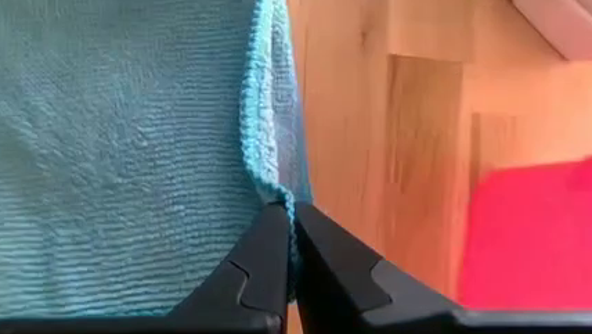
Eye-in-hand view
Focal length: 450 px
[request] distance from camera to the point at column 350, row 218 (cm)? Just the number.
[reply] 18.5
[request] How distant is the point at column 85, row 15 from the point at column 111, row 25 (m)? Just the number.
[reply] 0.009
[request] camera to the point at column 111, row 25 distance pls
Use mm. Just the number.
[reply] 137
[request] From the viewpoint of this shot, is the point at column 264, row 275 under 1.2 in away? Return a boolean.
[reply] False
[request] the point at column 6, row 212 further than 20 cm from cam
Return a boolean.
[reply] False
